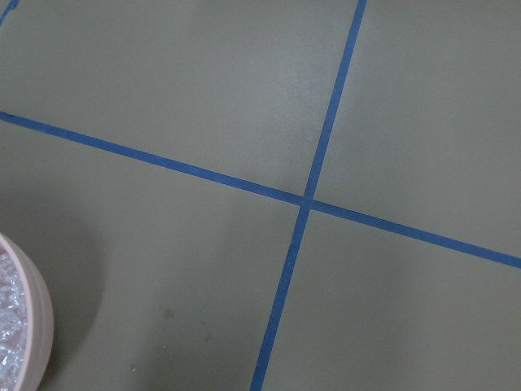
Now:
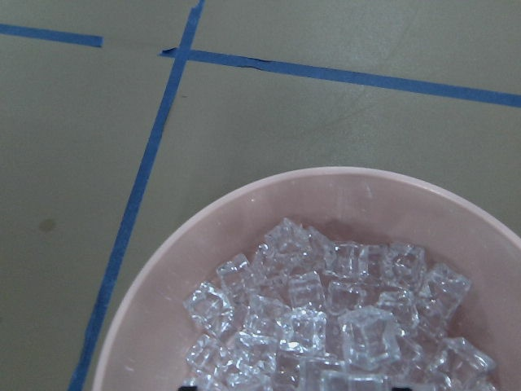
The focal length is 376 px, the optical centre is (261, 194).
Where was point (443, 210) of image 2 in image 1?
out of view
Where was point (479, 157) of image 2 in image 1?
[132, 201]
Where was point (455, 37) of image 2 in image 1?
[145, 114]
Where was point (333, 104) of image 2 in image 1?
[44, 152]
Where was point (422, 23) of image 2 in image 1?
[126, 100]
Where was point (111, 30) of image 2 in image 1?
out of view
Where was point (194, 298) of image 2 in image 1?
out of view
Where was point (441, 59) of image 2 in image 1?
[130, 128]
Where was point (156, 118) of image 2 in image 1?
out of view
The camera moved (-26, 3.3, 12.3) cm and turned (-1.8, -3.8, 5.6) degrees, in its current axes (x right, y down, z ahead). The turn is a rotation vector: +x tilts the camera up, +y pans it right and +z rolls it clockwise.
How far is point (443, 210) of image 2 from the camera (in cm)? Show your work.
In image 1: out of view, so can't triangulate
Depth ≈ 16.9 cm
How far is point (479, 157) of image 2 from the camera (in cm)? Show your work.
In image 1: (132, 201)
Lens distortion: small
With the camera's turn undone = (132, 201) rotated by (1.8, 3.8, -5.6) degrees = (160, 200)
Shift in x = 160 - 479 = -319 px
Pixels from centre = 160 - 261 = -101 px
Depth = (focal length * move right - pixels from centre * move ahead) / shift = (376 * (-26) - (-101) * 12.3) / (-319) = (-9776 - (-1242.3)) / (-319) = -8533.7 / (-319) = 26.8 cm
